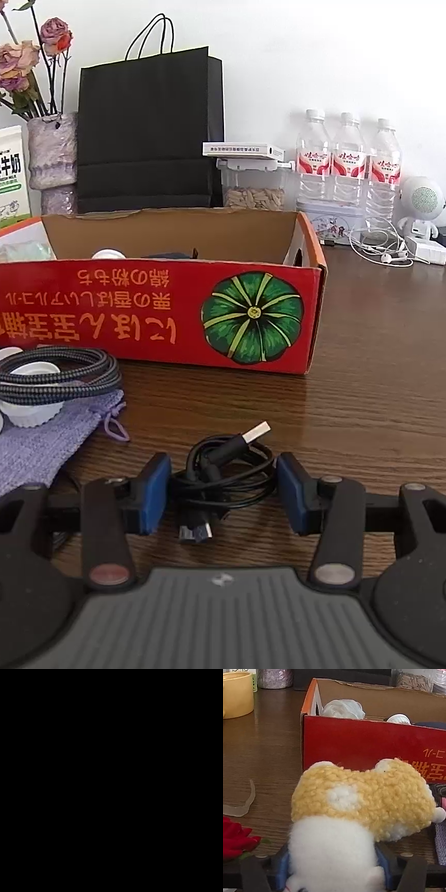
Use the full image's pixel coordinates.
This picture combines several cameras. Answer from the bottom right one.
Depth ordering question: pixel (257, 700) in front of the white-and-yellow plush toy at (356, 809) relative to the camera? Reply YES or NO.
NO
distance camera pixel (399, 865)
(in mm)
102 mm
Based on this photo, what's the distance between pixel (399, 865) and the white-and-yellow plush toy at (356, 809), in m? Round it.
0.04 m
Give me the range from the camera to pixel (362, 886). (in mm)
103 mm
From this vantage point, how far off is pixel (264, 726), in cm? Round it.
37 cm
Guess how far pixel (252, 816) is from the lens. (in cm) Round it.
20 cm
